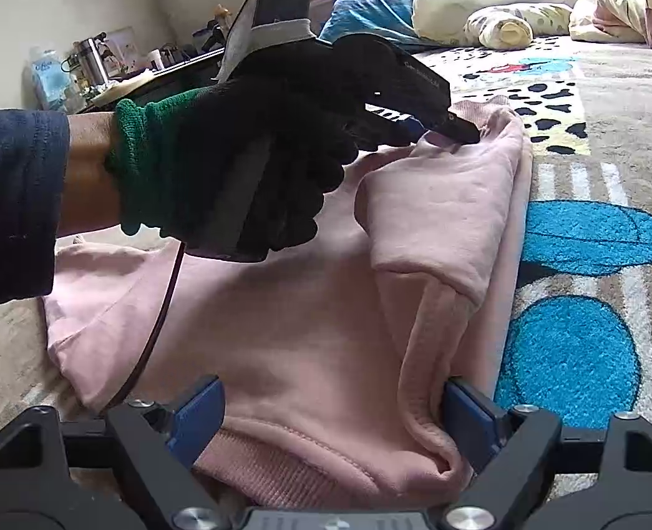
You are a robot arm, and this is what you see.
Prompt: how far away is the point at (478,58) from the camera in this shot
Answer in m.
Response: 0.821 meters

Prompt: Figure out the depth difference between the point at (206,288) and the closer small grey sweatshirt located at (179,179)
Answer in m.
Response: No small grey sweatshirt in view

